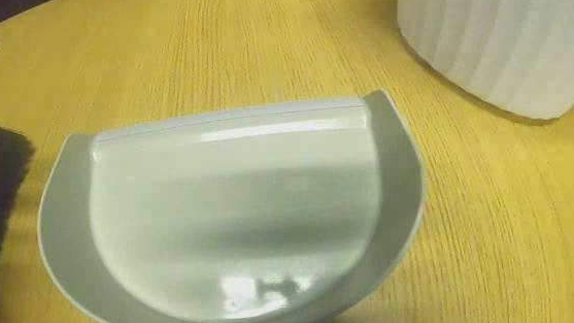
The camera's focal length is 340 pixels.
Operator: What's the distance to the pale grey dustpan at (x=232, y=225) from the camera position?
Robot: 16.3 cm
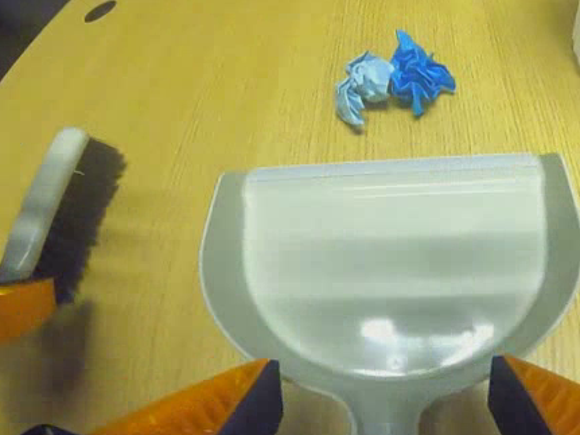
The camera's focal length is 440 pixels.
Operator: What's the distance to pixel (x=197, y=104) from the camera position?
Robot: 32.6 cm
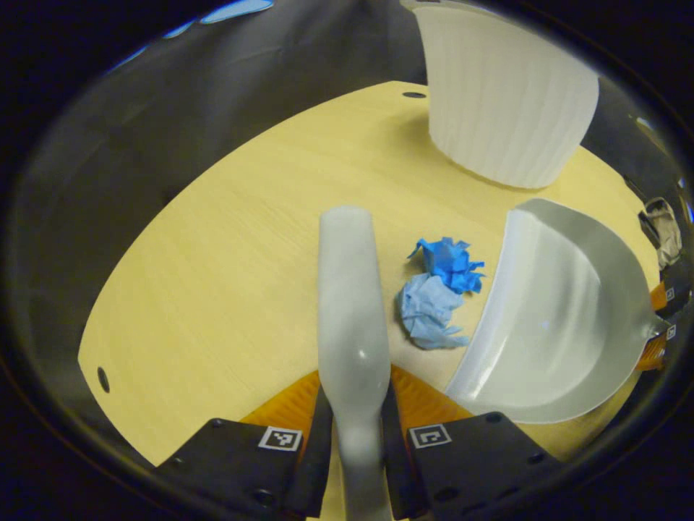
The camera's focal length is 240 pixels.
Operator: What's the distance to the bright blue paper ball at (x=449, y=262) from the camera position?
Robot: 15.7 cm
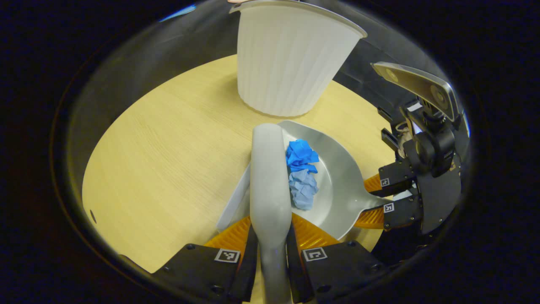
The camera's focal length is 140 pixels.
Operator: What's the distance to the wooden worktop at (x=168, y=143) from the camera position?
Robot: 22.1 cm
